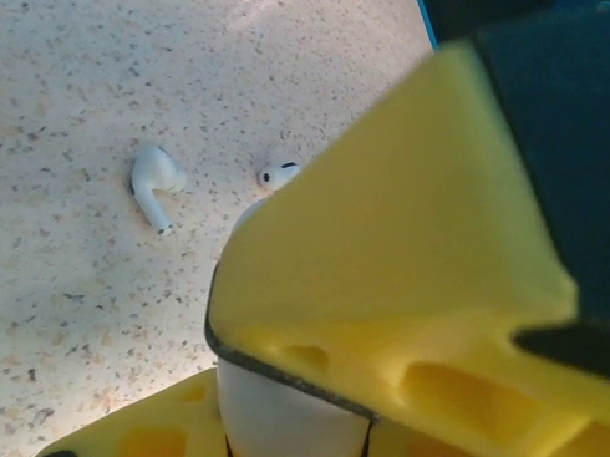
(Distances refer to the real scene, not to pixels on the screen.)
Pixel (107, 310) lies at a distance from pixel (179, 369) of about 3.6 cm.
Pixel (179, 399) lies at roughly 7.6 cm from the camera.
From the camera's viewpoint, the closer of pixel (138, 341) and pixel (120, 77) is pixel (138, 341).
From pixel (138, 341) to pixel (293, 112) it is 17.6 cm.
Of pixel (179, 369) and pixel (293, 112), the one with the larger depth is pixel (293, 112).
Between pixel (107, 310) and pixel (153, 42), the one that comes first in depth is pixel (107, 310).
